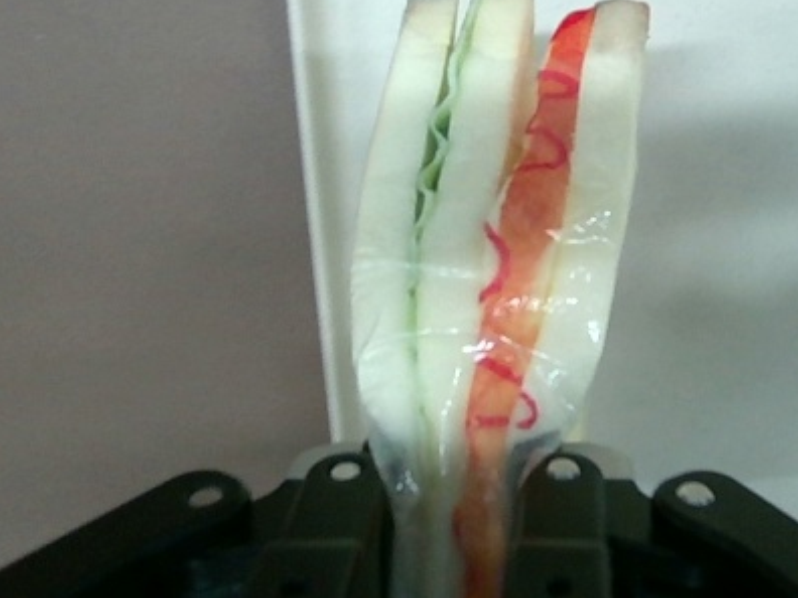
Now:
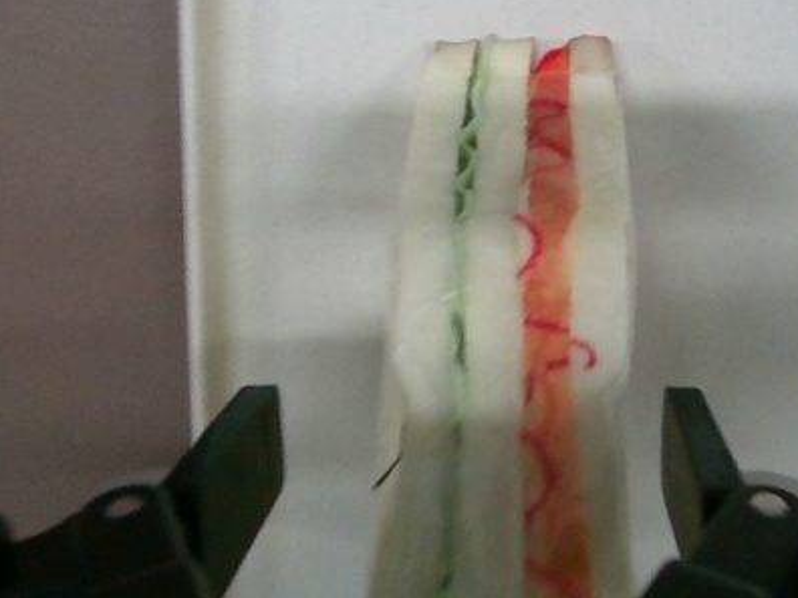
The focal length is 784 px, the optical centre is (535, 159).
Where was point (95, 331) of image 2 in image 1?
[237, 302]
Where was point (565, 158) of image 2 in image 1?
moved
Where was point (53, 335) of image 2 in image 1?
[202, 307]
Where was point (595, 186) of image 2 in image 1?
moved
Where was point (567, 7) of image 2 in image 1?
out of view
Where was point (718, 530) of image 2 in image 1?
on the gripper
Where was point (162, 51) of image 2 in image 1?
[275, 47]
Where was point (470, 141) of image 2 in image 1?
moved
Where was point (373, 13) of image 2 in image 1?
out of view
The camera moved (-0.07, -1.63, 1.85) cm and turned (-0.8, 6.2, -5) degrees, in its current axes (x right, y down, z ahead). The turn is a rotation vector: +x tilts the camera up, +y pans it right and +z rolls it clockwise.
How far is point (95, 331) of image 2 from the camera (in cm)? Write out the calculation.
Same point in image 1: (237, 302)
Lens distortion: small
With the camera's turn undone = (237, 302) rotated by (0.8, -6.2, 5) degrees = (125, 266)
Disparity in y = 266 - 331 = -65 px
Pixels from centre = 266 - 159 = 107 px
Depth = (focal length * move down - pixels from centre * move ahead) / disparity = (784 * (-1.63) - 107 * 1.85) / (-65) = (-1277.92 - 197.95) / (-65) = -1475.87 / (-65) = 22.7 cm
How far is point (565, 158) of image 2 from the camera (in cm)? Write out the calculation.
Same point in image 1: it moved, so can't triangulate
Depth by eye ~ 17.8 cm
